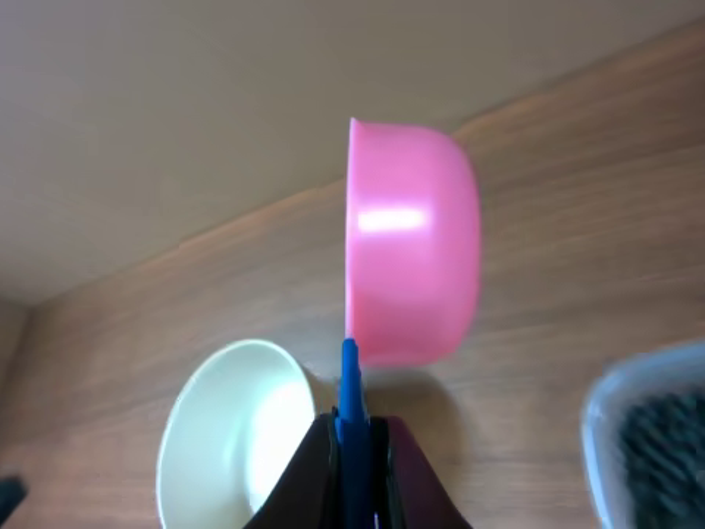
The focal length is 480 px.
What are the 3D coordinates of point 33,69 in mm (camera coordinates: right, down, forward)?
(-305, -186, 458)

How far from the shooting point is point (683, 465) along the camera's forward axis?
0.806ft

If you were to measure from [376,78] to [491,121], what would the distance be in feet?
0.403

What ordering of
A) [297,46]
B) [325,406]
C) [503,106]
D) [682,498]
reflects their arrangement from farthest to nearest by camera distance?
[503,106] → [297,46] → [325,406] → [682,498]

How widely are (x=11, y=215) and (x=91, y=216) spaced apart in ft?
0.383

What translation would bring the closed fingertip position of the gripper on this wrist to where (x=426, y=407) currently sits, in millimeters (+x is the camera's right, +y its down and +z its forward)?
(60, 84, 299)

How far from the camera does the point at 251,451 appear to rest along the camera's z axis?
0.431 meters

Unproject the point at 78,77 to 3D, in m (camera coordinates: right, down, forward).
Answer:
(-0.265, -0.182, 0.463)

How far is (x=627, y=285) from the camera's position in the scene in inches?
13.38

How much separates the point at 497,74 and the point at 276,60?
20.8 centimetres

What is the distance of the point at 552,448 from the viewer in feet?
1.070

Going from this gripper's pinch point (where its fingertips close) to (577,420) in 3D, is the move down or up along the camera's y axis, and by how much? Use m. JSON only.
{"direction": "down", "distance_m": 0.073}

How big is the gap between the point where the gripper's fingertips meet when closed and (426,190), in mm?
56

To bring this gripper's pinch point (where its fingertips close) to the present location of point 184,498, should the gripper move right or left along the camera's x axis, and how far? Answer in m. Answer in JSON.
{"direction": "left", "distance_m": 0.140}

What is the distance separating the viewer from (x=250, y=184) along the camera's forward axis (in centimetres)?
60.9

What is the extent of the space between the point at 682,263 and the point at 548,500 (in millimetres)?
187

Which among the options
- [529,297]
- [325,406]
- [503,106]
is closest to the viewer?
[325,406]

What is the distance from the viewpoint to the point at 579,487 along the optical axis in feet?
1.010

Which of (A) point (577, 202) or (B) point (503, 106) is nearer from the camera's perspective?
(A) point (577, 202)

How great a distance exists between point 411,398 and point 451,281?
31.5 cm

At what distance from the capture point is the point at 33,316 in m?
0.964

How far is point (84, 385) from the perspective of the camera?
73.2 cm

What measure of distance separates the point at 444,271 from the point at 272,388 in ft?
1.149

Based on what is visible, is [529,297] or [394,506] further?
[529,297]

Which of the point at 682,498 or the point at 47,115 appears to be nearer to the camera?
the point at 682,498

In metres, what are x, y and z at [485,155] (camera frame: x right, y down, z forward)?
(0.130, -0.107, 0.462)

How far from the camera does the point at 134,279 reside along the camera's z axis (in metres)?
0.777
